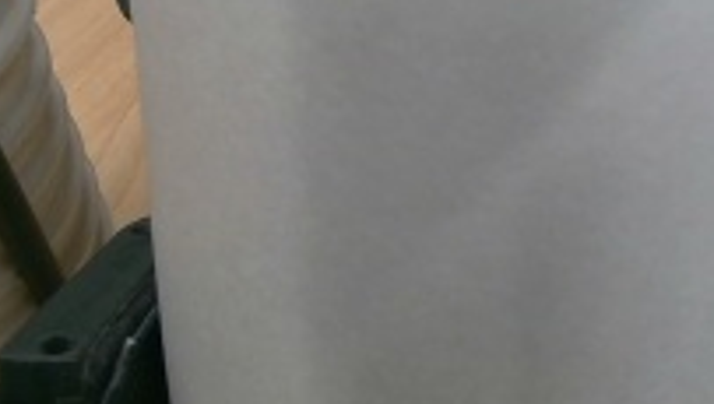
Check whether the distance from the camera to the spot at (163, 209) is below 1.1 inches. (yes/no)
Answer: no
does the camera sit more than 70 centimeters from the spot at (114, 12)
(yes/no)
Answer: no
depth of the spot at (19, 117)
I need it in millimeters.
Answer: 132 millimeters
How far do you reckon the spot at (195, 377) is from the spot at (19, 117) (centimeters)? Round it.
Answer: 8 centimeters
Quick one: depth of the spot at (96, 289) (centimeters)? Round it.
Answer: 8 centimeters
